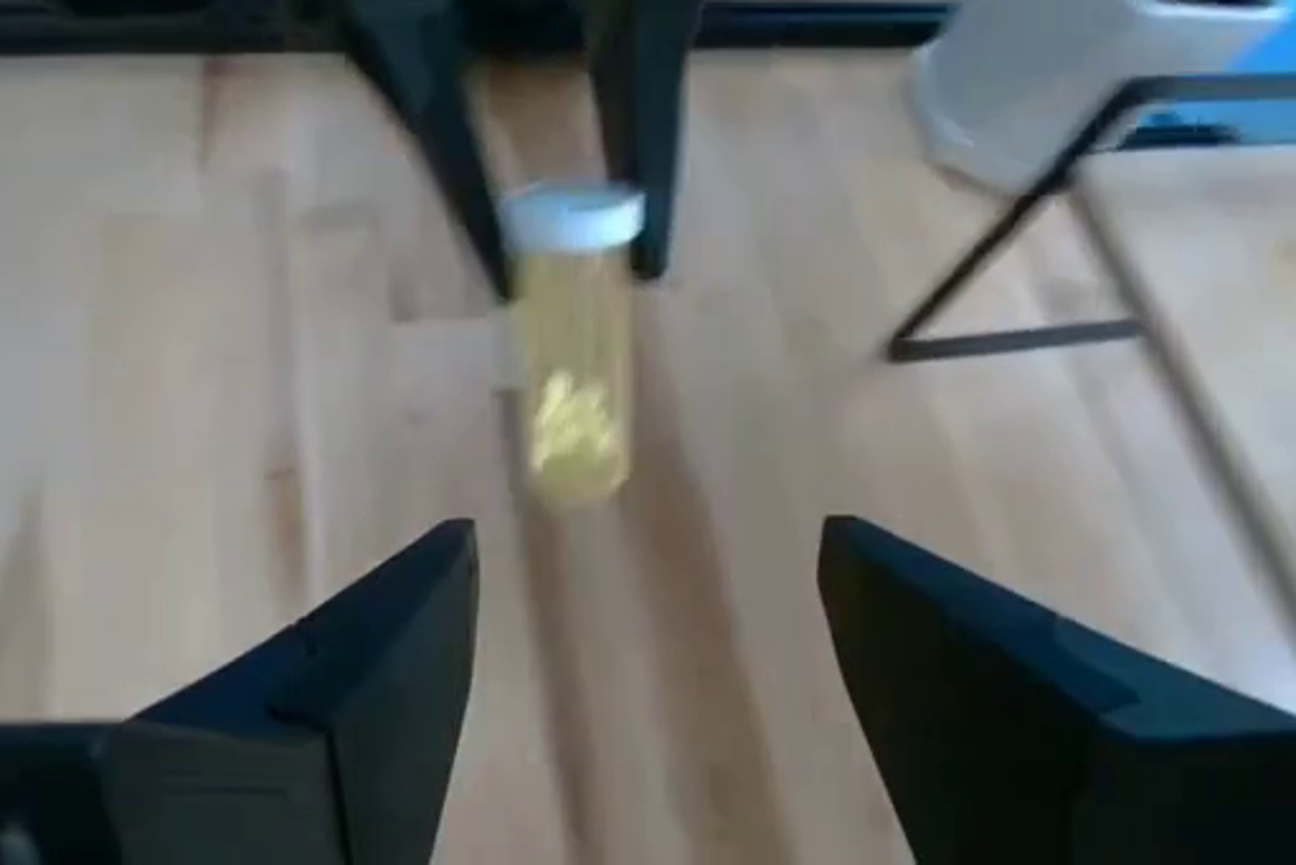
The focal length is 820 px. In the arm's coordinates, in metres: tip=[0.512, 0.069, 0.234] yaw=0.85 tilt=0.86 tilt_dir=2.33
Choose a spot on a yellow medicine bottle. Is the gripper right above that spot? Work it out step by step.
Yellow medicine bottle: pixel (571, 219)
Going straight down, the gripper lands at: (546, 748)
Error right in the picture: about -0.012 m (measured in the arm's xy plane; from this camera angle, the point appears right of the landing spot)
Error up in the picture: about 0.069 m
Picture right, in the arm's axes = (cos(yaw), sin(yaw)) = (cos(0.85), sin(0.85)) = (0.660, 0.751)
Picture up, in the arm's axes = (-sin(yaw), cos(yaw)) = (-0.751, 0.660)
Move = error right * picture right + error up * picture up = -0.012 * (0.660, 0.751) + 0.069 * (-0.751, 0.660) = (-0.060, 0.037) m
New position = tip + move = (0.512, 0.069) + (-0.060, 0.037) = (0.452, 0.106) m
Distance to move = sqrt((-0.060)^2 + 0.037^2) = 0.070 m
Lined up (within 0.02 m)? 0.070 >= 0.02, so no
